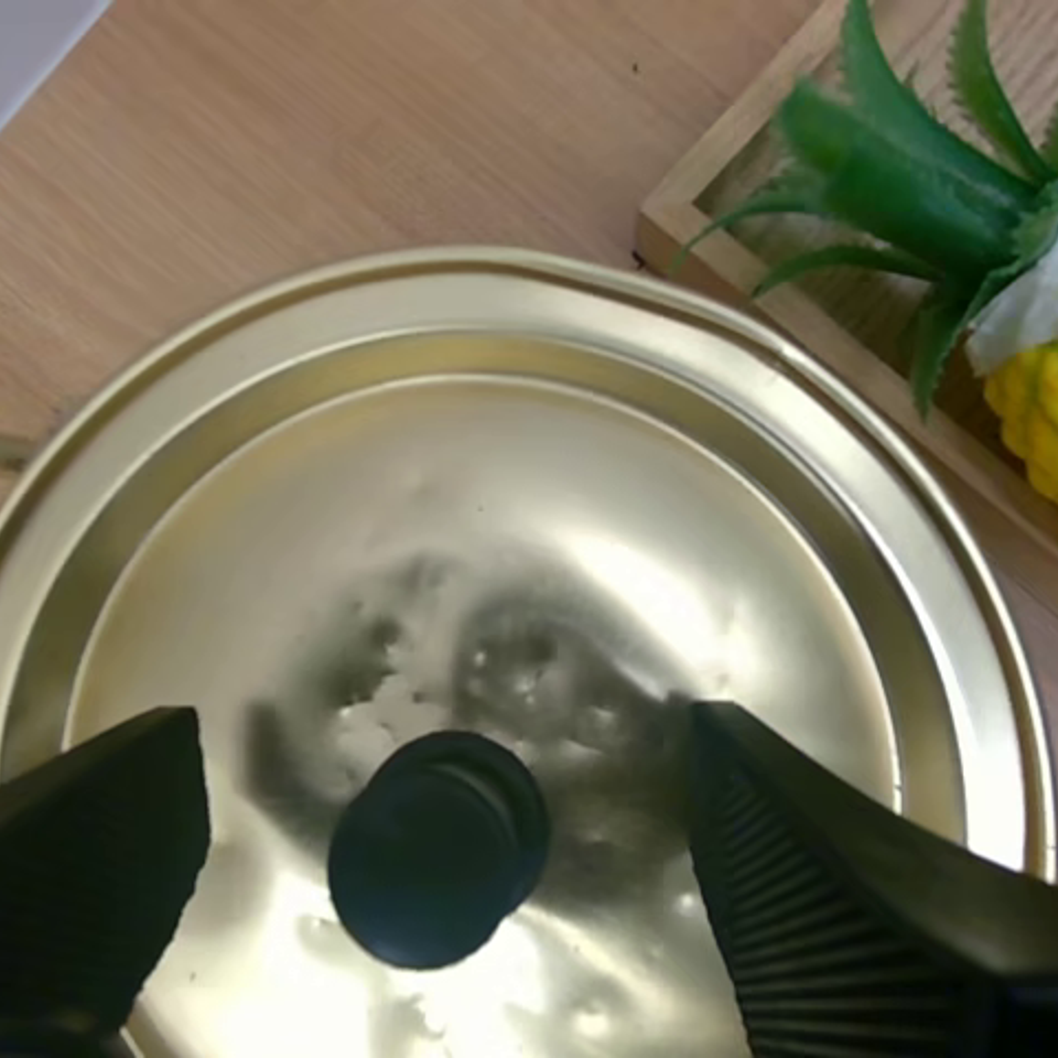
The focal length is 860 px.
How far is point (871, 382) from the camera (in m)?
0.175
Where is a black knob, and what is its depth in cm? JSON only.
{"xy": [439, 847], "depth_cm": 10.1}
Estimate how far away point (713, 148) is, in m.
0.182
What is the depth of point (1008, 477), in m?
0.171
